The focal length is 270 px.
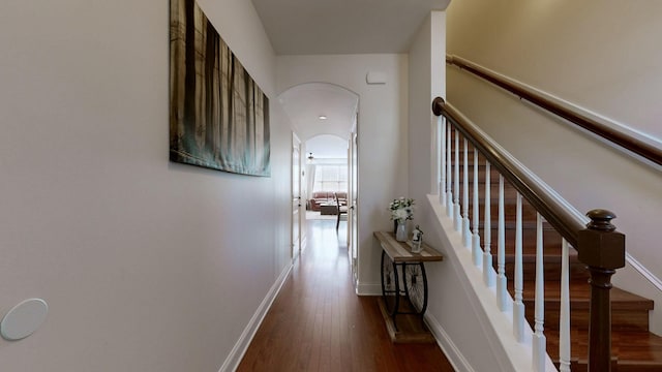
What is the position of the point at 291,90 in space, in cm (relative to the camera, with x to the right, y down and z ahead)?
(-46, -111, 313)

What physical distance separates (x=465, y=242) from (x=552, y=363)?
2.35ft

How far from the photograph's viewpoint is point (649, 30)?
5.23 feet

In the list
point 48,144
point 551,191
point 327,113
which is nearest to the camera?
point 48,144

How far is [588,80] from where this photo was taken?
75.1 inches

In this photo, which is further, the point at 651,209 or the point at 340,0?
the point at 340,0

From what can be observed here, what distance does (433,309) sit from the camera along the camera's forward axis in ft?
7.23

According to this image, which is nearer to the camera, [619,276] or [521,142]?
[619,276]

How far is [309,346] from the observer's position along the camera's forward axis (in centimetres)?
202

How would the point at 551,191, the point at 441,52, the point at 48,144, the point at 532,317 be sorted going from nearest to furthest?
the point at 48,144 → the point at 532,317 → the point at 551,191 → the point at 441,52

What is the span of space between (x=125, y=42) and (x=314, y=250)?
177 inches

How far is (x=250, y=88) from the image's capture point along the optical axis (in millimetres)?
2072

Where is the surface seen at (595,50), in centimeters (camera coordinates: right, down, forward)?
(183, -94, 187)

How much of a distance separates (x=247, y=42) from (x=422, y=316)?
2600 millimetres

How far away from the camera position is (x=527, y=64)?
2.45 meters

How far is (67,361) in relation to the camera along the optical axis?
68 centimetres

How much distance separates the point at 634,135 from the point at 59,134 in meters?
2.67

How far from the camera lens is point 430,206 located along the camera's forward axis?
2.22 m

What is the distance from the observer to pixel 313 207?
42.2 ft

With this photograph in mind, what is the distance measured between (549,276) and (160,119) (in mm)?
2368

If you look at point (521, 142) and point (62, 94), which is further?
point (521, 142)

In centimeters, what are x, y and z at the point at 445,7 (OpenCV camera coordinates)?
(97, -151, 229)

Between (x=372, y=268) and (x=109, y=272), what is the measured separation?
257cm
